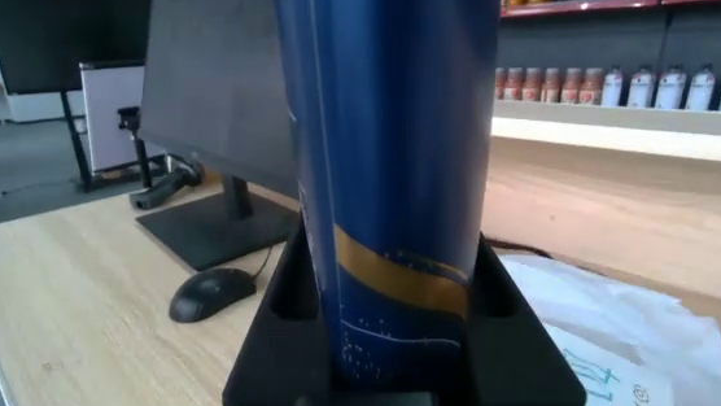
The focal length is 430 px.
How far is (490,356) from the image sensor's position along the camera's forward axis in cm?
7.2

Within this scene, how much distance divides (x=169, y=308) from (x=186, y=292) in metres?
0.02

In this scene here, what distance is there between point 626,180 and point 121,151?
112.5 centimetres

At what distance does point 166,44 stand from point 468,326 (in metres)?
0.74

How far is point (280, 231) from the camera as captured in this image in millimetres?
592

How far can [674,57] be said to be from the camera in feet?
5.36

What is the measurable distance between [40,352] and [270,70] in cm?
35.1

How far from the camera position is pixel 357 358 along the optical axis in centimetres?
7.0

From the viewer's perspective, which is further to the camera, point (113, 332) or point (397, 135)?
point (113, 332)

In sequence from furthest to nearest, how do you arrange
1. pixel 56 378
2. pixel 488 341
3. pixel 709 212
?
pixel 709 212 > pixel 56 378 > pixel 488 341

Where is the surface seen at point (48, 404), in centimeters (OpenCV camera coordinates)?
(-23.7, 15.3, 31.2)

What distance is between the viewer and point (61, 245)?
0.58 m

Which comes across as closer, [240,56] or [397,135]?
[397,135]

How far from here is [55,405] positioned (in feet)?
1.02

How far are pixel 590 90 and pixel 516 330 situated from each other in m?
1.97

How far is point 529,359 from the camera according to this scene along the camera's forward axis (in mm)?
71

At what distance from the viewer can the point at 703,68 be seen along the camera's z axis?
1.59 meters

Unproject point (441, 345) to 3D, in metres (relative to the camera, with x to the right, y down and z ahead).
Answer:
(0.013, 0.023, 0.070)

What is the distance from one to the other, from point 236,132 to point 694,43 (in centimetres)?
182.8

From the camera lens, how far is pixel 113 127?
1063 millimetres

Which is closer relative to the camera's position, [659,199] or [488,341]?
[488,341]

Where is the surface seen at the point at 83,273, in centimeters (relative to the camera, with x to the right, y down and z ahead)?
(-33.5, 8.5, 50.0)

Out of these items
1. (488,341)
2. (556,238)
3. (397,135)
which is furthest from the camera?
(556,238)
